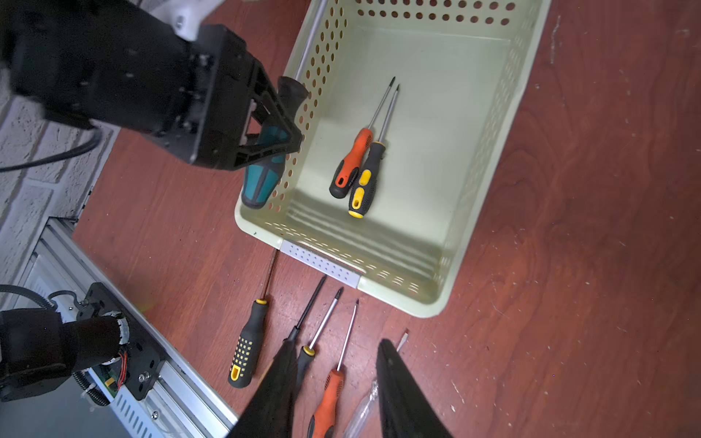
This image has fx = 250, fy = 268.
### To head to the pale green bin at (458, 55), should the orange-and-black-handled screwdriver at (347, 172) move down or up in the image?
Up.

### Hey, if I nudge the gripper 4 inches forward, are the fingertips going to end up past the orange-and-black-handled screwdriver at (347, 172)? Answer yes or no.
No.

### Holding the pale green bin at (458, 55) in place, does the gripper have to shift left to align with it horizontally? Answer yes or no.
No.

### As the image shows it, is the orange-and-black-handled screwdriver at (347, 172) left or right of the pale green bin at (458, 55)?
Left.

